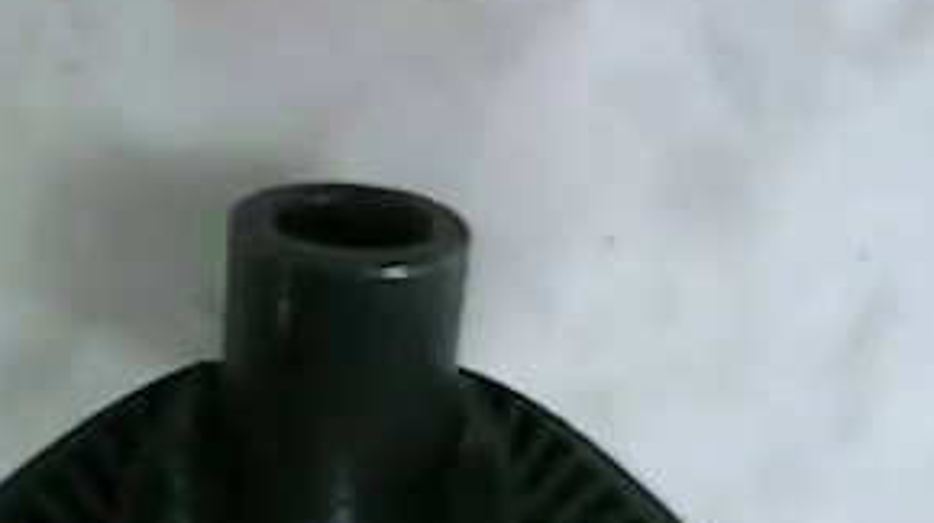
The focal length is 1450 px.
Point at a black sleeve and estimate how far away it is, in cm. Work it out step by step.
Location: (337, 408)
Opposite edges: (228, 420), (456, 435)
Span in the image = sqrt((456 - 228)^2 + (435 - 420)^2) = 228 px
Actual span ≈ 1.8 cm
Distance = focal length * actual span / span in the image = 1450 * 1.8 / 228 = 11.4 cm
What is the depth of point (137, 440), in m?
0.11
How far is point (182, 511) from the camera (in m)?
0.11
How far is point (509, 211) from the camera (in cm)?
12.8
